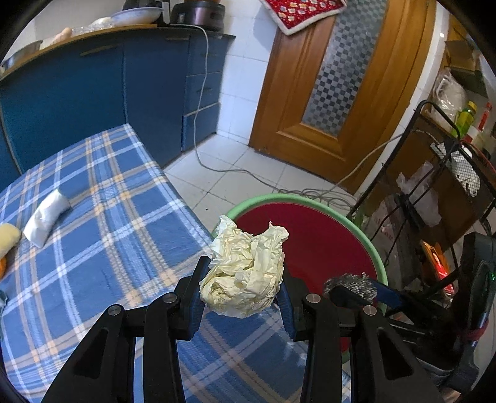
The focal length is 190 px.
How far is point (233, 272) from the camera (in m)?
0.096
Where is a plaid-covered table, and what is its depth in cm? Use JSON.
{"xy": [108, 217], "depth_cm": 17.2}
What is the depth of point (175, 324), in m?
0.065
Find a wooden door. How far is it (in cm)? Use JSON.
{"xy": [325, 93], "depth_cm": 87.6}
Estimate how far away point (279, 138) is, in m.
1.172
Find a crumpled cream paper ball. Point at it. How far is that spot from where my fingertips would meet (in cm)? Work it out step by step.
Where the fingertips would meet: at (243, 261), depth: about 13.1 cm
Crumpled cream paper ball: at (248, 263), depth: about 10.2 cm
Ahead = object depth - fingertip depth = 10.2 - 13.1 = -2.9 cm
Right of the fingertips: about 0.3 cm
Down from the fingertips: about -0.6 cm
Straight-line distance = sqrt(ahead^2 + right^2 + down^2) = sqrt((-2.9)^2 + 0.3^2 + (-0.6)^2) = 3.0 cm
